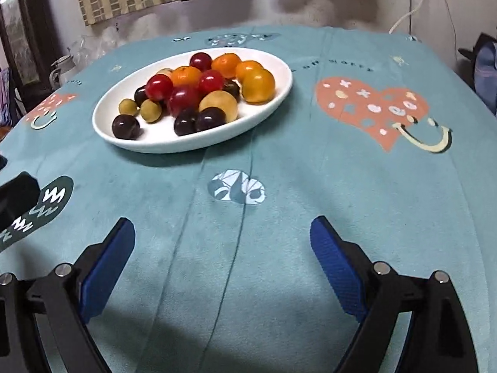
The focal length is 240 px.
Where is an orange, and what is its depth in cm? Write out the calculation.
Location: (245, 66)
Endpoints: (235, 76), (256, 61)
Size in pixels = sqrt((256 - 235)^2 + (76 - 61)^2) = 26 px
Actual size: about 3.2 cm
Distance from the camera = focal length * actual size / size in pixels = 240 * 3.2 / 26 = 29.5 cm
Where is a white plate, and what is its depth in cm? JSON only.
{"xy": [161, 142], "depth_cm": 19.3}
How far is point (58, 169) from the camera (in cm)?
24.5
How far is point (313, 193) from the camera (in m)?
0.169
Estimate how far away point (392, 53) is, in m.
0.337
